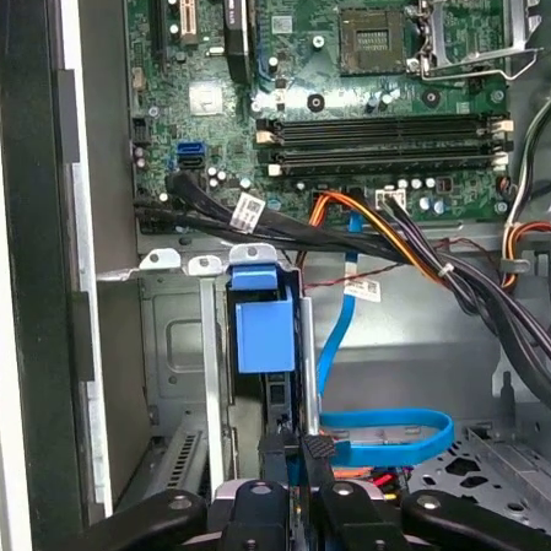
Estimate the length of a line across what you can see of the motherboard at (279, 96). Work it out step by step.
Physical size ≈ 24.5 cm
Edge pixels: (131, 96), (506, 96)
Size in the image = 506 - 131 = 375 px
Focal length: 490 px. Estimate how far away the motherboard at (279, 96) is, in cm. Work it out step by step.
Distance from the camera = focal length * physical size / size in the image = 490 * 24.5 / 375 = 32.0 cm
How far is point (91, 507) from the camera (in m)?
0.174
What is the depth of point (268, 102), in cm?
31.7
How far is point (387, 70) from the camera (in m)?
0.314
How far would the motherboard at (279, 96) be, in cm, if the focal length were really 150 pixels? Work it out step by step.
Distance from the camera = focal length * physical size / size in the image = 150 * 24.5 / 375 = 9.8 cm
